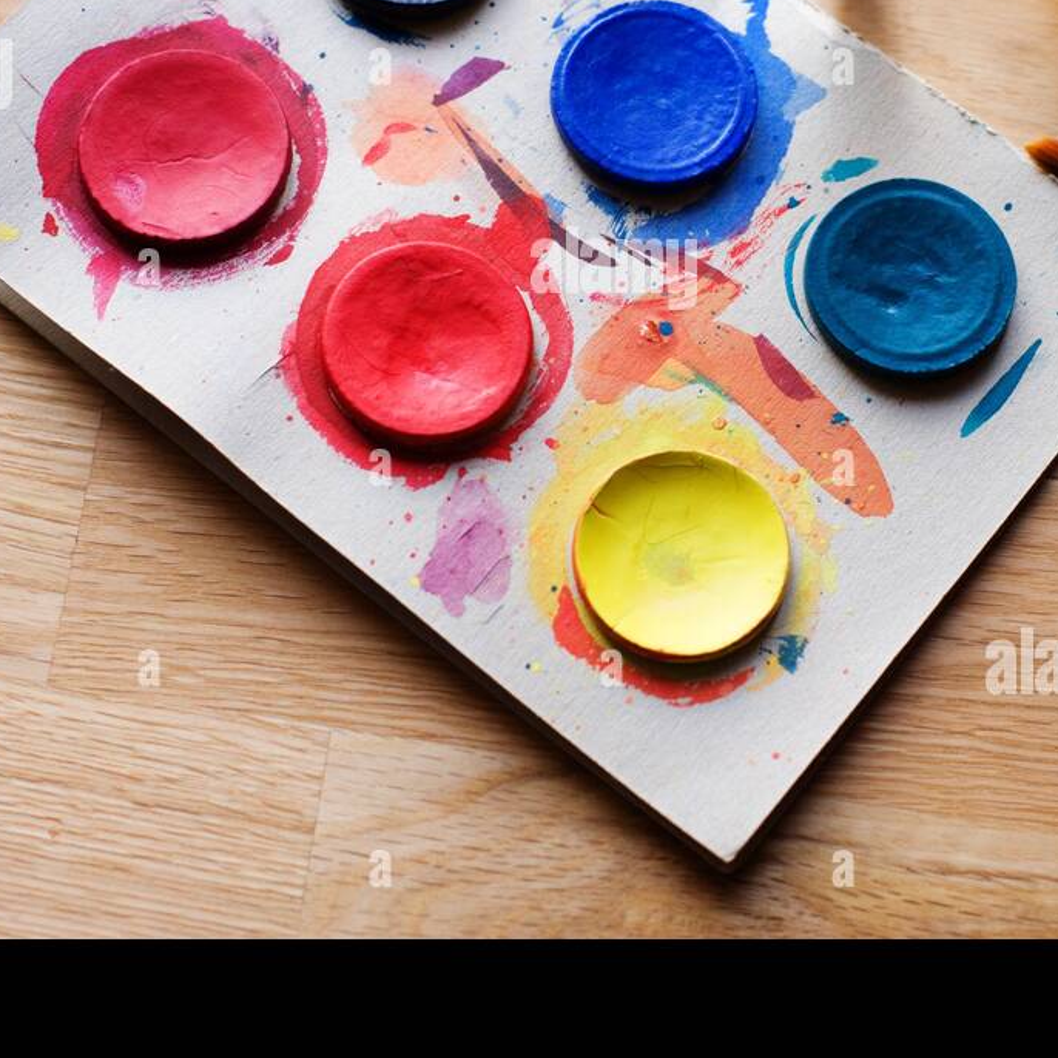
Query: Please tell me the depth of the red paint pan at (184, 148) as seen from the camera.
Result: 537 mm
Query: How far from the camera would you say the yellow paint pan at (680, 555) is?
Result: 520 mm
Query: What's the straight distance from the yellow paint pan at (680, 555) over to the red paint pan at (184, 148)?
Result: 132 mm
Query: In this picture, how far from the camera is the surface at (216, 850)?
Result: 511 mm
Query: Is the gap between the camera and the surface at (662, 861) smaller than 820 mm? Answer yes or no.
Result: yes
